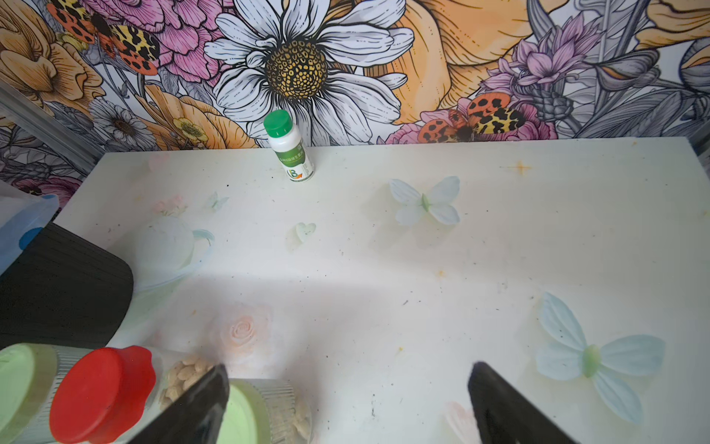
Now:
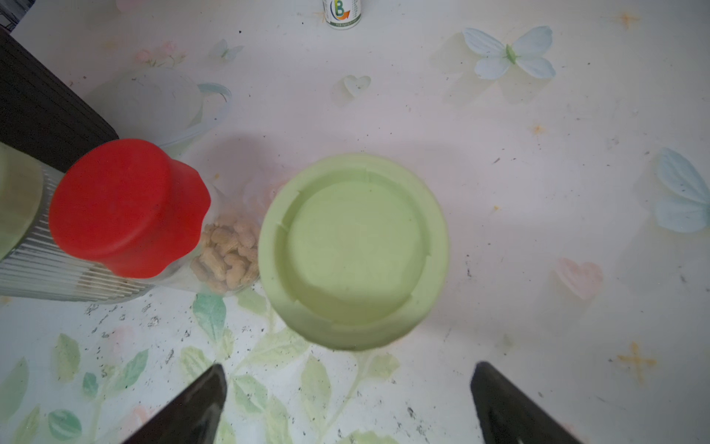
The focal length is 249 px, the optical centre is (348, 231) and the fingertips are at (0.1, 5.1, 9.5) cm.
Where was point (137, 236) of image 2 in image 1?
[94, 428]
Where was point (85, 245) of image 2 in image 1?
[66, 434]
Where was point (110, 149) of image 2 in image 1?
[92, 358]
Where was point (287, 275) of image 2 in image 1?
out of view
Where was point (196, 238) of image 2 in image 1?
[142, 411]
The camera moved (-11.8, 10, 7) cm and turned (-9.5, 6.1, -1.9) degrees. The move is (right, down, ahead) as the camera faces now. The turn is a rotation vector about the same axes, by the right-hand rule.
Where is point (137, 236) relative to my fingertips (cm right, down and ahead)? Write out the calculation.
Same point in image 1: (94, 428)
Lens distortion: small, but non-square pixels can throw off triangulation
Estimated depth ~ 12.0 cm
Right of the camera = (x - centre x) * depth / focal length = (137 - 348) * 12.0 / 249 = -10.2 cm
Down from the camera = (y - centre y) * depth / focal length = (236 - 231) * 12.0 / 249 = 0.2 cm
From the fingertips = (right, down, depth) - fingertips = (-10.2, 0.2, 12.0) - (0.1, 5.1, 9.5) = (-10.3, -4.9, 2.5) cm
Would the fingertips close on that exact spot? no
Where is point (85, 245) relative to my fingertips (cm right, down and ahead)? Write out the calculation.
Same point in image 1: (66, 434)
Lens distortion: small, but non-square pixels can throw off triangulation
Estimated depth ~ 11.9 cm
Right of the camera = (x - centre x) * depth / focal length = (85 - 348) * 11.9 / 249 = -12.6 cm
Down from the camera = (y - centre y) * depth / focal length = (245 - 231) * 11.9 / 249 = 0.7 cm
From the fingertips = (right, down, depth) - fingertips = (-12.6, 0.7, 11.9) - (0.1, 5.1, 9.5) = (-12.7, -4.4, 2.4) cm
Would the fingertips close on that exact spot? no
